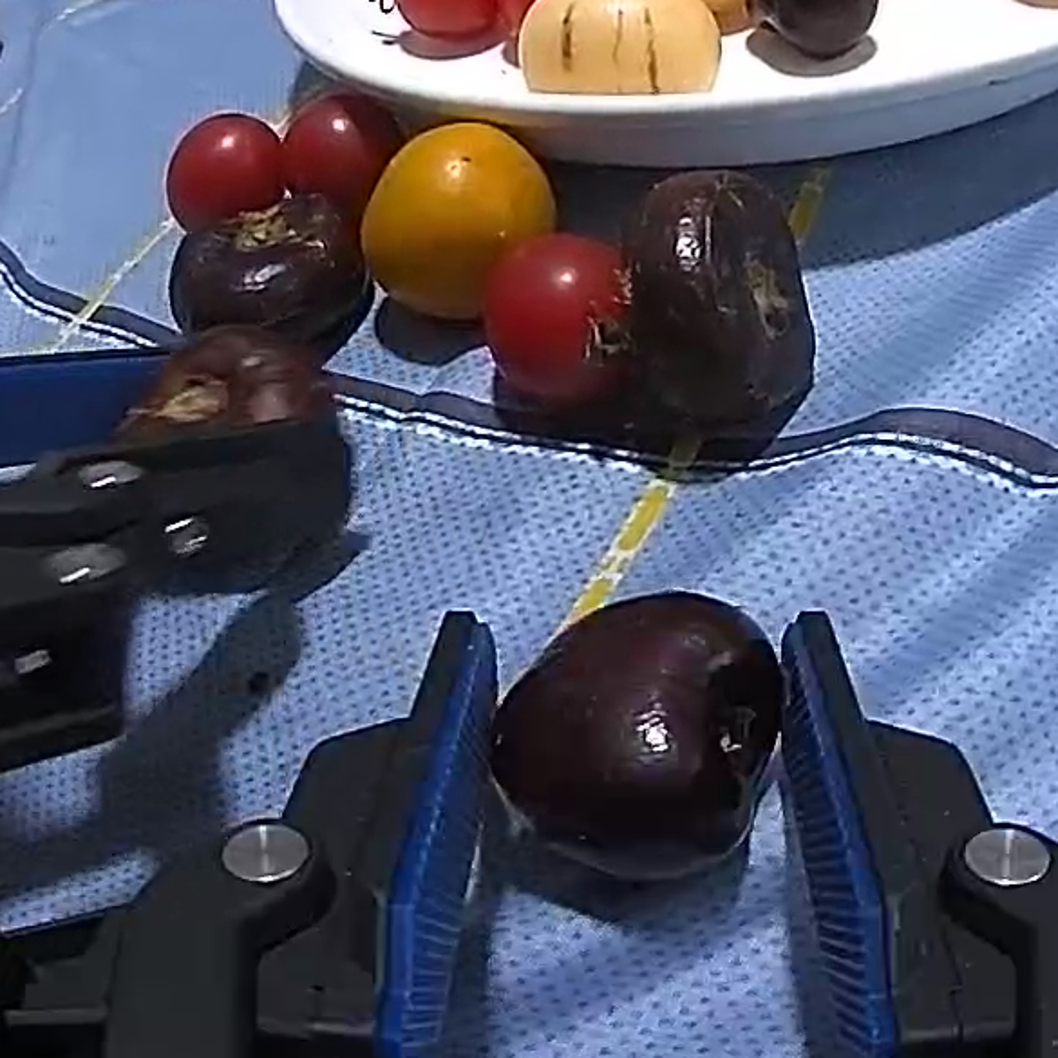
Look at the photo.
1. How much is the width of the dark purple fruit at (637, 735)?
~2.8 cm
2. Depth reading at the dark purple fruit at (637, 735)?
~10.9 cm
